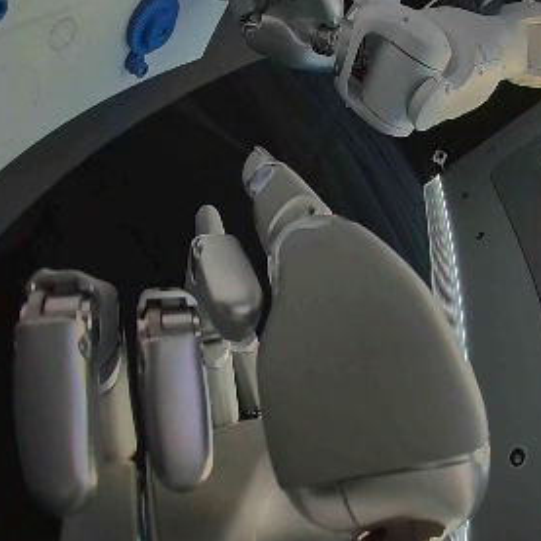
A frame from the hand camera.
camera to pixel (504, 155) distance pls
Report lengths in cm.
~179.1 centimetres.

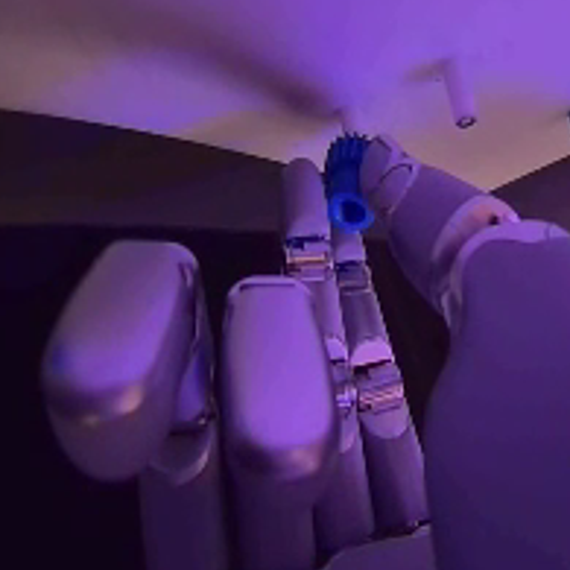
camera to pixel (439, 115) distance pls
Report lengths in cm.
~15.7 centimetres.

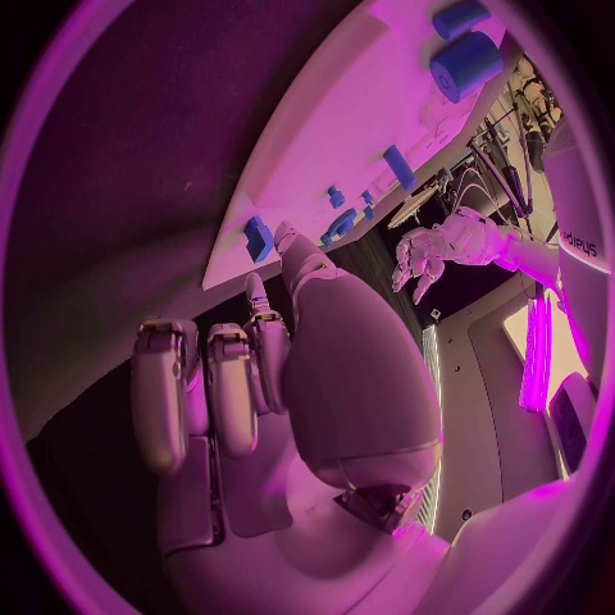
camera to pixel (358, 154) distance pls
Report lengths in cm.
~11.6 centimetres.

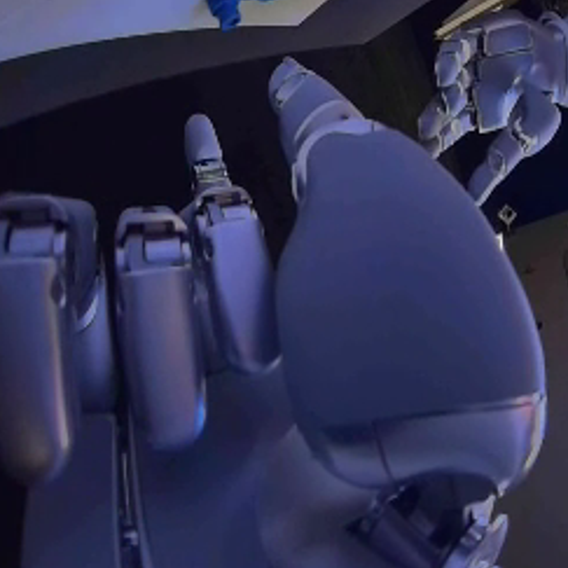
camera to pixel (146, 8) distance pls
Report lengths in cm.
~15.0 centimetres.

